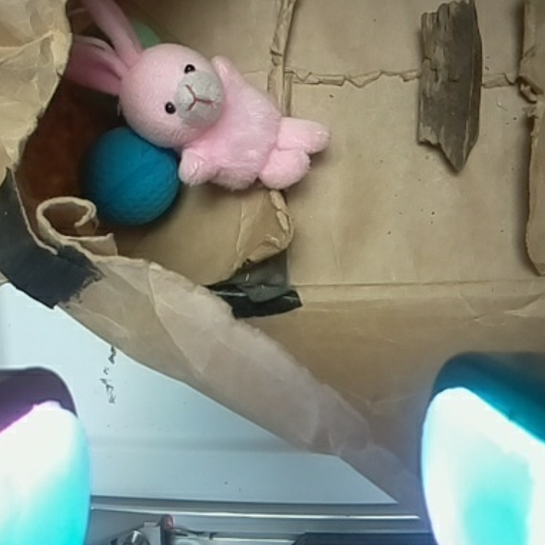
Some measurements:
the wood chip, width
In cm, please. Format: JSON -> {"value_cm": 2.4}
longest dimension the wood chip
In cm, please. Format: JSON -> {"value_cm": 6.5}
